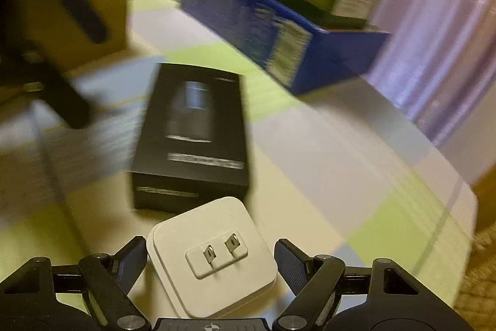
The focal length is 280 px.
(1) The blue box at (307,57) vs the white plug adapter, which is nearer the lens? Answer in JSON.
Solution: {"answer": "white plug adapter"}
(2) Is the white plug adapter's width bigger than 1 in? Answer in JSON.
Solution: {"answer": true}
(3) Please estimate how far the black box at (190,160) lies from the white plug adapter at (211,257). [inches] Answer in JSON.
Solution: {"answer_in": 2.6}
